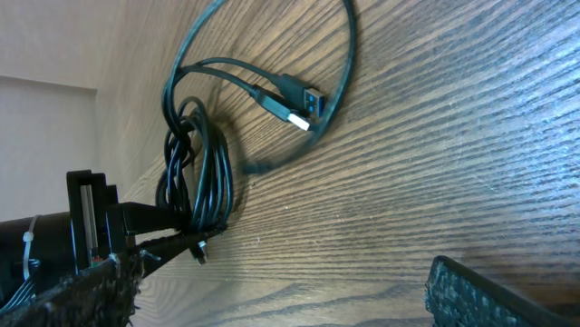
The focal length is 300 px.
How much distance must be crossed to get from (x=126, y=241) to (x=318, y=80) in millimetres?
156

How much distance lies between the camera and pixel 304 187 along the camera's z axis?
0.574 feet

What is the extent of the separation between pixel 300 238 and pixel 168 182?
0.15m

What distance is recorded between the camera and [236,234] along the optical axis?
0.24 metres

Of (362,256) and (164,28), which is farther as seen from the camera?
(164,28)

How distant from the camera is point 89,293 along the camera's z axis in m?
0.07

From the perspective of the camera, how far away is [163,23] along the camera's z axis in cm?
37.0

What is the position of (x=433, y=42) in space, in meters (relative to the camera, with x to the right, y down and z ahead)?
(0.058, -0.047, 0.115)

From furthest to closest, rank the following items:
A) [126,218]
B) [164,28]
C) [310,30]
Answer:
[164,28]
[126,218]
[310,30]

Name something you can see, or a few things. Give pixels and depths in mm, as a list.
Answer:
- USB plug (296, 104): 174 mm

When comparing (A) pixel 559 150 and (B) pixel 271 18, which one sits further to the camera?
(B) pixel 271 18

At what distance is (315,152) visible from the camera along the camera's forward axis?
0.17m

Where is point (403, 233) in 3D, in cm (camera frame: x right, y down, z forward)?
(5.0, 3.1, 12.7)

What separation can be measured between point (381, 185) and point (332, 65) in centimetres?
6.8

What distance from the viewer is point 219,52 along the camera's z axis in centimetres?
25.3

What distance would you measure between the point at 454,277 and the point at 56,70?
3.148ft

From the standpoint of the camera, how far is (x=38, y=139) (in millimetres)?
795

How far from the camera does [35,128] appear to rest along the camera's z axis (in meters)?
0.80
